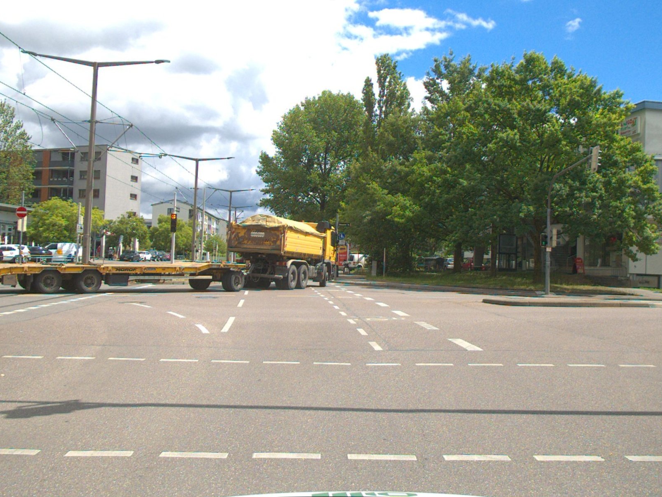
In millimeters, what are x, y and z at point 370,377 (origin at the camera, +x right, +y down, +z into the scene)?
(478, 1486, 8093)

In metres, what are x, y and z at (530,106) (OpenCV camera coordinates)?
(10.36, -7.03, 34.72)

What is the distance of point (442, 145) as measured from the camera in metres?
46.0

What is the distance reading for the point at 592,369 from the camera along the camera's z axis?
28.7 ft

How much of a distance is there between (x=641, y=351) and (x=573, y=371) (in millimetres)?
2420

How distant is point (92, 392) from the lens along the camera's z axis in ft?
22.9

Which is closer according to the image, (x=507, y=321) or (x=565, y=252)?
(x=507, y=321)

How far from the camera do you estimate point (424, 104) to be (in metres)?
52.7

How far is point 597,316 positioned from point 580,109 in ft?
67.4

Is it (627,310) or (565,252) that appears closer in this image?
(627,310)

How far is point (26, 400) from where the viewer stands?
6.60 metres

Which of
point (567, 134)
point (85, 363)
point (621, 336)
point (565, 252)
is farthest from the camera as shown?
point (565, 252)

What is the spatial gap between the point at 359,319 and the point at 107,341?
20.4 ft

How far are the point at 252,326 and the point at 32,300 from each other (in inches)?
351

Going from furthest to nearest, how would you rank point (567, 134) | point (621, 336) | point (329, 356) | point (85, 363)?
point (567, 134) > point (621, 336) > point (329, 356) > point (85, 363)

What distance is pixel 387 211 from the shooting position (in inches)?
1700

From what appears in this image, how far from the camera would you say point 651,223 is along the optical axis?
136ft

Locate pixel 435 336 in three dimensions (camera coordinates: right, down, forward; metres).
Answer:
(1.91, 1.53, 12.27)

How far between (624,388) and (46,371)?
22.1 feet

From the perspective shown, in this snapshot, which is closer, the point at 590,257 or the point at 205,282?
the point at 205,282

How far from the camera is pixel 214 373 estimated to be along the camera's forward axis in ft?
26.7

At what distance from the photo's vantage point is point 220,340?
11.0 metres

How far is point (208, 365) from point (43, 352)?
2622 mm
